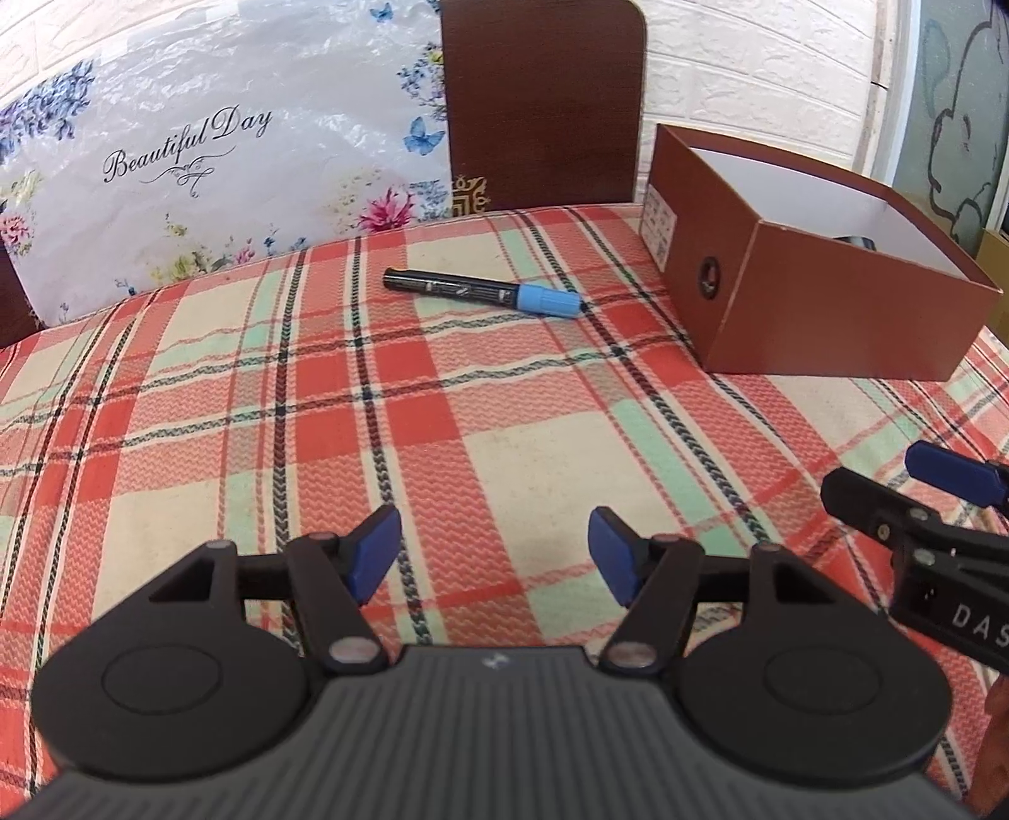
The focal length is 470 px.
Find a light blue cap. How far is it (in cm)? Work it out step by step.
Position in the image: (534, 300)
Edges: (517, 296), (581, 306)
Size in pixels = sqrt((581 - 517)**2 + (306 - 296)**2) = 65 px
Actual size ~ 4.1 cm
Depth = focal length * actual size / size in pixels = 470 * 4.1 / 65 = 29.6 cm
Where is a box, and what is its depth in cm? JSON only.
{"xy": [741, 223], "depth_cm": 20.4}
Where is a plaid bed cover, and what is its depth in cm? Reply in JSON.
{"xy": [257, 405], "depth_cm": 23.8}
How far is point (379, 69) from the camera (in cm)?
31.1
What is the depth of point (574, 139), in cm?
40.4
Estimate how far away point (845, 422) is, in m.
0.232
